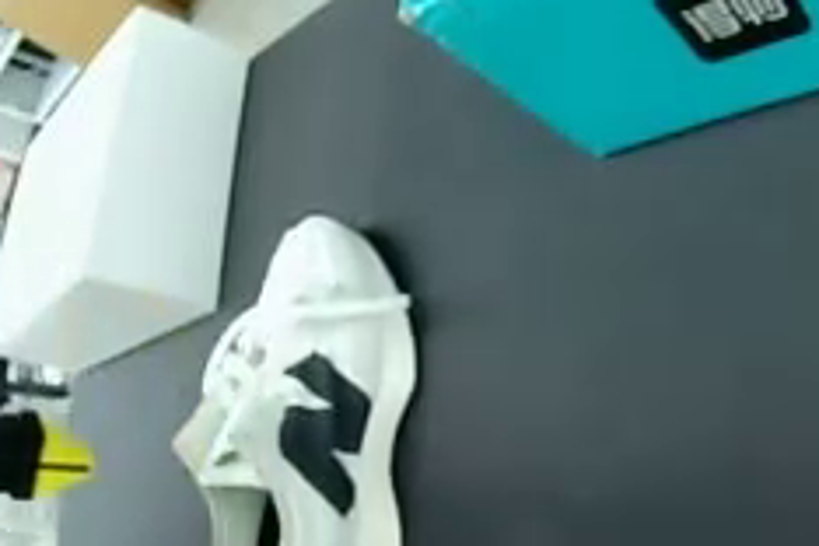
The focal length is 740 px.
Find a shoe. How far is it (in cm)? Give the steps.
Position in the image: (281, 446)
Edges: (187, 425), (393, 438)
Span in the image = √((393 - 187)² + (438 - 425)²) = 206 px
Actual span ≈ 13.0 cm
Depth = focal length × actual span / span in the image = 740 × 13.0 / 206 = 46.7 cm
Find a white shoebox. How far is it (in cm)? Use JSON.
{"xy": [110, 260], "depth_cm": 60.6}
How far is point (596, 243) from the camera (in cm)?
39.3
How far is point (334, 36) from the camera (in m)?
0.64
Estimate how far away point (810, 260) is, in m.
0.30
